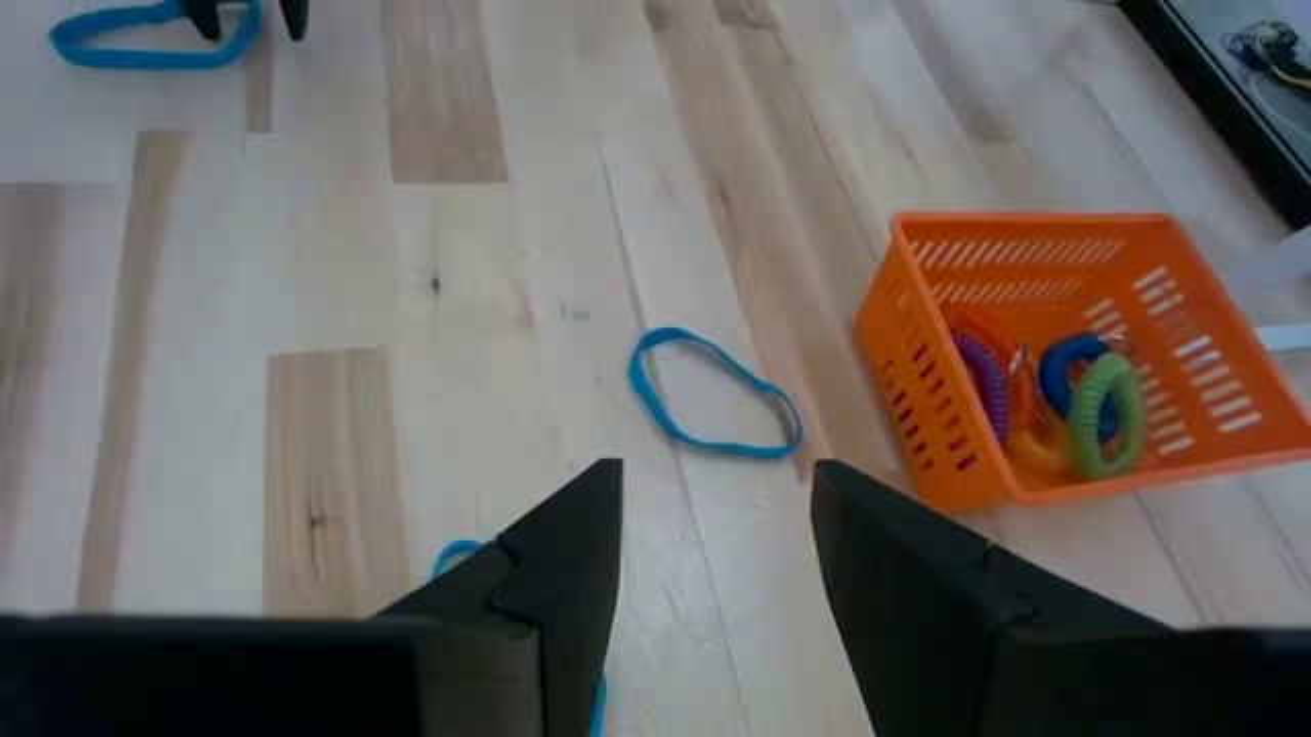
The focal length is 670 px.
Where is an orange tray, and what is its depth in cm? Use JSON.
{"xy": [1062, 275], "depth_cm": 29.9}
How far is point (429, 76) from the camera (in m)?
0.30
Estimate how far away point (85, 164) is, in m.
0.23
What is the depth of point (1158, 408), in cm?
29.4
